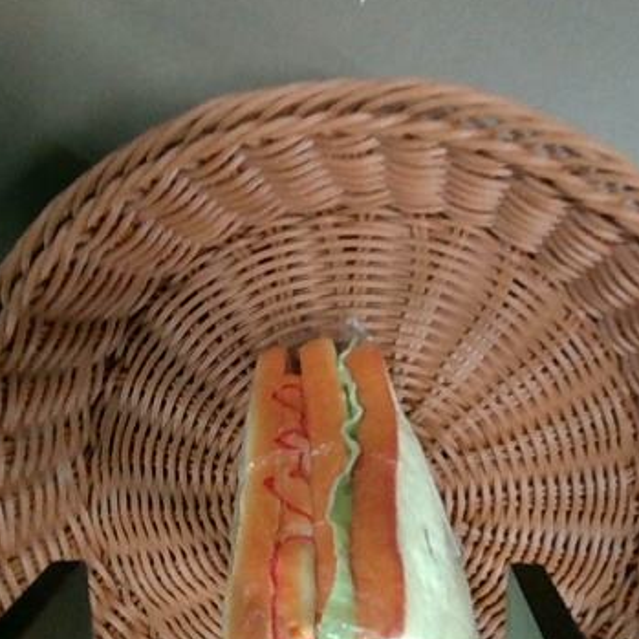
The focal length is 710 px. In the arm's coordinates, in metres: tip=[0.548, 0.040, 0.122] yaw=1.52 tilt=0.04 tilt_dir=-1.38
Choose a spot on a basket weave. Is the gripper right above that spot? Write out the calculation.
Basket weave: at (594, 385)
Spot straight below the gripper: (310, 545)
Gap right in the image ≈ 0.099 m
Gap up in the image ≈ 0.019 m
Image right, in the arm's axes = (cos(yaw), sin(yaw)) = (cos(1.52), sin(1.52)) = (0.051, 0.999)
Image up, in the arm's axes = (-sin(yaw), cos(yaw)) = (-0.999, 0.051)
Move = gap right × image right + gap up × image up = 0.099 × (0.051, 0.999) + 0.019 × (-0.999, 0.051) = (-0.014, 0.100) m
New position = tip + move = (0.548, 0.040) + (-0.014, 0.100) = (0.534, 0.140) m
Distance to move = √((-0.014)² + 0.100²) = 0.101 m
Lined up (within 0.02 m)? 0.101 ≥ 0.02, so no
